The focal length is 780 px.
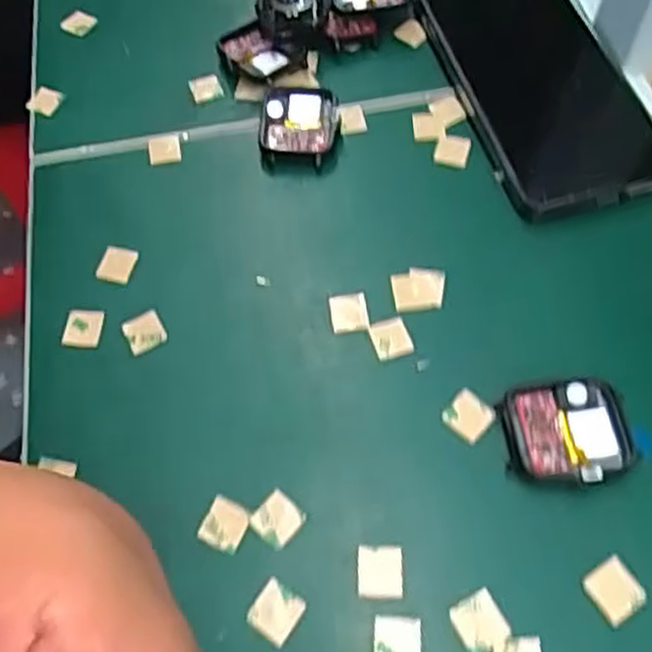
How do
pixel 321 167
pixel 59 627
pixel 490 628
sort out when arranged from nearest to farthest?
1. pixel 59 627
2. pixel 490 628
3. pixel 321 167

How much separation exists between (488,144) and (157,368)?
0.632ft

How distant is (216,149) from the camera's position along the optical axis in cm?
38.0

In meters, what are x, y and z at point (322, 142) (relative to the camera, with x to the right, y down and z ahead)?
(-0.002, -0.090, 0.374)

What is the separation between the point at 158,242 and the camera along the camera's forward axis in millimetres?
358

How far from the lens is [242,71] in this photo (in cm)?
39.5

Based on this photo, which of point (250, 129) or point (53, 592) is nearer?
point (53, 592)

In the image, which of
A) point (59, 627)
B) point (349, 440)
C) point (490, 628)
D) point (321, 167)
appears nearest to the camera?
point (59, 627)

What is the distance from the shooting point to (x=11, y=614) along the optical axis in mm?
176

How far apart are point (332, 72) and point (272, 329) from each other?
15.4cm

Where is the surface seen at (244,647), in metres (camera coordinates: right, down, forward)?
(-0.028, 0.107, 0.282)

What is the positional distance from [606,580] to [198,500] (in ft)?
0.480

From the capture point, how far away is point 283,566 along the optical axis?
0.293 meters

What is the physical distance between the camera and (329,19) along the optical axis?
0.399 metres

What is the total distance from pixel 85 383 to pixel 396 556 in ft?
0.463

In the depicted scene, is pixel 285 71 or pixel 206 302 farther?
pixel 285 71

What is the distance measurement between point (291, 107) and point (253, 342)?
0.407 feet

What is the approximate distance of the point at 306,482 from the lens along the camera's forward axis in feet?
1.012

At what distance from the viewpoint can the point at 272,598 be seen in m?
0.288

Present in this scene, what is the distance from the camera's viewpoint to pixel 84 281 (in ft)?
1.138

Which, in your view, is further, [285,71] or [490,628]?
[285,71]

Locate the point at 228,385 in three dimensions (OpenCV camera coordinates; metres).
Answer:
(-0.041, 0.023, 0.329)

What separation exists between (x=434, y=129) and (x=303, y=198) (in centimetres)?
7.6
